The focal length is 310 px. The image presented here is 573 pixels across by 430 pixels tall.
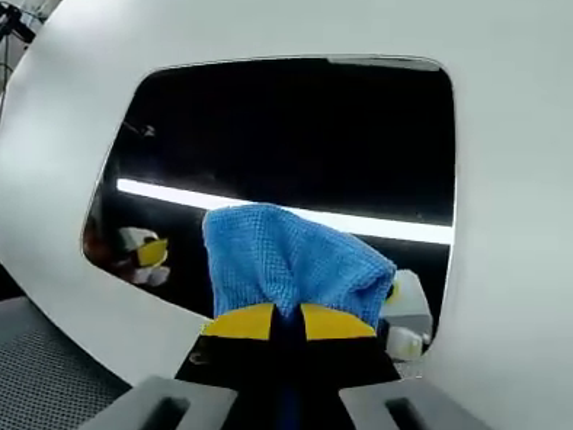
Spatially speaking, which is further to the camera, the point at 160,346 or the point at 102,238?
the point at 102,238

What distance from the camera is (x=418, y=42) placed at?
6.18 inches

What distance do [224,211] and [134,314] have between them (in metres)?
0.096

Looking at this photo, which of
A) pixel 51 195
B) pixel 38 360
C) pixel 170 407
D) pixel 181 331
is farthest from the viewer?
pixel 51 195

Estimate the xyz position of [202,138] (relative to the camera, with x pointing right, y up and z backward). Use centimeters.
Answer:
(-5.1, 4.6, -17.9)

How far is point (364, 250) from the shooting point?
0.372 ft

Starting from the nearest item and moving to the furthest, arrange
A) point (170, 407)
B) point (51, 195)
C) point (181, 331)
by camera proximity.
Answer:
1. point (170, 407)
2. point (181, 331)
3. point (51, 195)

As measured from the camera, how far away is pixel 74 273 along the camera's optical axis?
190 millimetres

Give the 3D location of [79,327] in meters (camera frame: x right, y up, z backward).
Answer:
(-0.148, -0.089, -0.177)

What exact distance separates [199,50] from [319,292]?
20.6 centimetres

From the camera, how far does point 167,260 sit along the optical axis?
16.4cm

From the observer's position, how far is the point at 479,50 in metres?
0.143

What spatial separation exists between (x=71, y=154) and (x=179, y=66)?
0.443 feet

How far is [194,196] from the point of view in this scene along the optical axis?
0.556ft

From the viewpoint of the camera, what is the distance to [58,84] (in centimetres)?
29.3

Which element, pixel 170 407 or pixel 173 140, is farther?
pixel 173 140

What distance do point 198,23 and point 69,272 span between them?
0.239 m

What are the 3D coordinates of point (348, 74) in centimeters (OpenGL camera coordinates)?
(3.6, 7.9, -15.9)

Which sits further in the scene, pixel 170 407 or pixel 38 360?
pixel 38 360

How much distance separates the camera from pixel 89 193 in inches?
8.13

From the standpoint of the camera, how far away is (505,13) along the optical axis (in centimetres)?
14.1

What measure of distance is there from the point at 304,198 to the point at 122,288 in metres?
0.128

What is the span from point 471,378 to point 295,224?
0.112m
